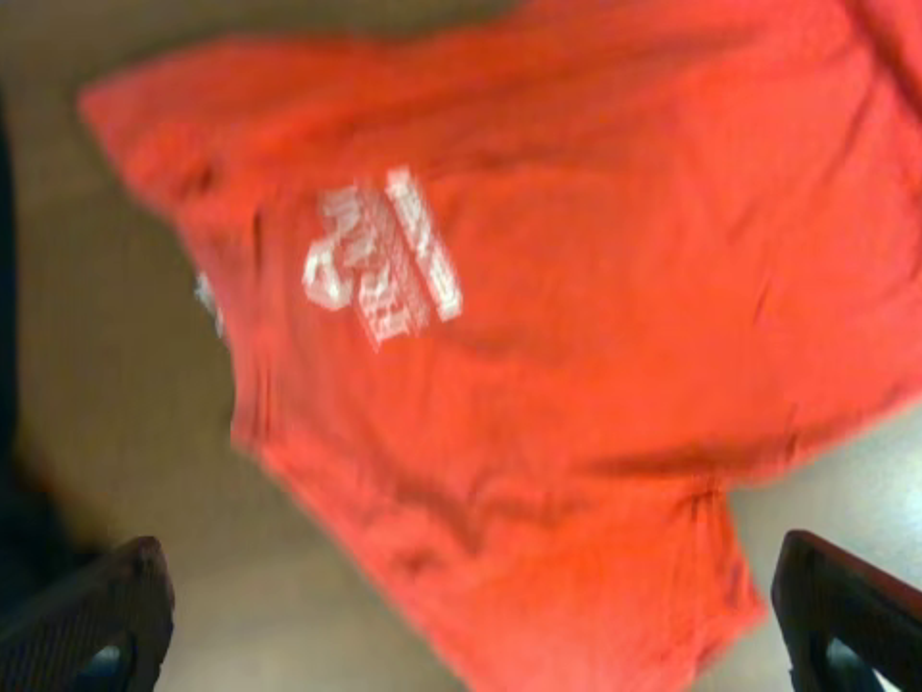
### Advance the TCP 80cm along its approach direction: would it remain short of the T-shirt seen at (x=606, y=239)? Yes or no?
no

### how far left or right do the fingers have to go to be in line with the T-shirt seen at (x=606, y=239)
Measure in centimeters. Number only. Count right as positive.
8.4

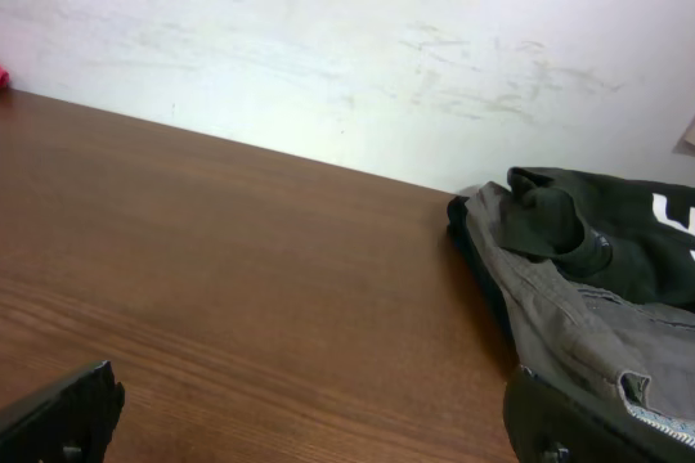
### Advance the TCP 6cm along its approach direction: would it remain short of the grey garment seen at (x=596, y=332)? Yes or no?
yes

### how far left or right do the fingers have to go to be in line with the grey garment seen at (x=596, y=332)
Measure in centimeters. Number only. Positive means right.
18.8

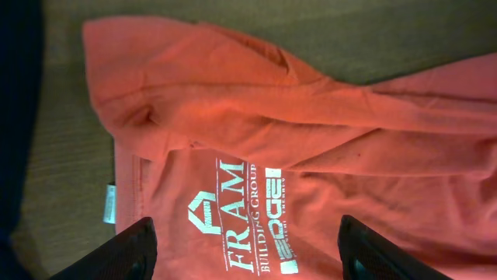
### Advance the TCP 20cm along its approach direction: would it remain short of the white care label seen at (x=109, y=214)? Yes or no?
no

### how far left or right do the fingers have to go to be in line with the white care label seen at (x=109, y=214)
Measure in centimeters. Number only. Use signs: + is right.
-12.7

